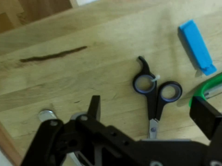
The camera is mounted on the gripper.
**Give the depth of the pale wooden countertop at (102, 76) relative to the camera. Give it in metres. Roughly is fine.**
0.21 m

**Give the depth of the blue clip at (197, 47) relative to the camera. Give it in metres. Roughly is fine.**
0.18 m

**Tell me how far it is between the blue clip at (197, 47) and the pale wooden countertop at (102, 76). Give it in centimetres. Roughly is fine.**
11 cm

